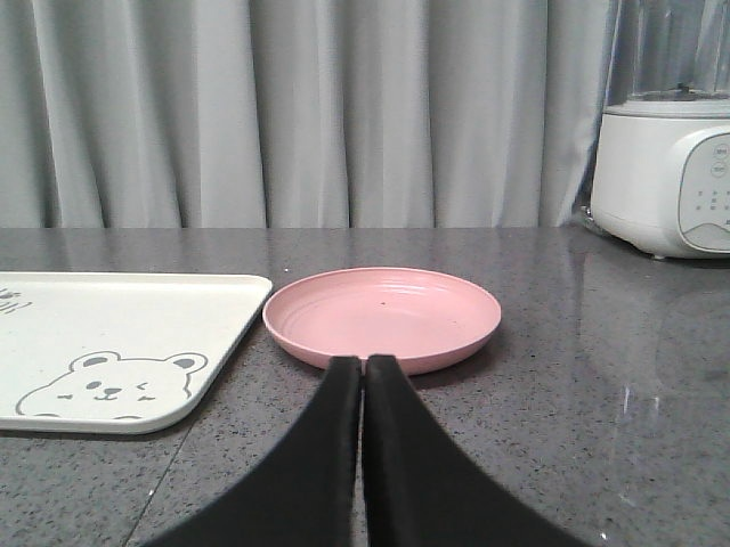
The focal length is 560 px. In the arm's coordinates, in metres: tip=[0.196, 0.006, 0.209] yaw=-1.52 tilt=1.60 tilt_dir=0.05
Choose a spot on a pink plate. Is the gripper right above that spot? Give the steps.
Pink plate: pixel (424, 318)
Spot straight below the gripper: below the image
Offset right in the image ≈ 0.054 m
Offset up in the image ≈ 0.357 m
Image right, in the arm's axes = (cos(yaw), sin(yaw)) = (cos(-1.52), sin(-1.52)) = (0.051, -0.999)
Image up, in the arm's axes = (-sin(yaw), cos(yaw)) = (0.999, 0.051)
Move = offset right · image right + offset up · image up = 0.054 · (0.051, -0.999) + 0.357 · (0.999, 0.051) = (0.359, -0.036) m
New position = tip + move = (0.196, 0.006) + (0.359, -0.036) = (0.555, -0.030) m
Length of the move = √(0.359² + (-0.036)²) = 0.361 m
Lined up (within 0.02 m)? 0.361 ≥ 0.02, so no
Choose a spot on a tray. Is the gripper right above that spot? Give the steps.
Tray: pixel (110, 352)
Spot straight below the gripper: below the image
Offset right in the image ≈ -0.203 m
Offset up in the image ≈ 0.301 m
Image right, in the arm's axes = (cos(yaw), sin(yaw)) = (cos(-1.52), sin(-1.52)) = (0.051, -0.999)
Image up, in the arm's axes = (-sin(yaw), cos(yaw)) = (0.999, 0.051)
Move = offset right · image right + offset up · image up = -0.203 · (0.051, -0.999) + 0.301 · (0.999, 0.051) = (0.290, 0.218) m
New position = tip + move = (0.196, 0.006) + (0.290, 0.218) = (0.486, 0.224) m
Length of the move = √(0.290² + 0.218²) = 0.363 m
Lined up (within 0.02 m)? 0.363 ≥ 0.02, so no
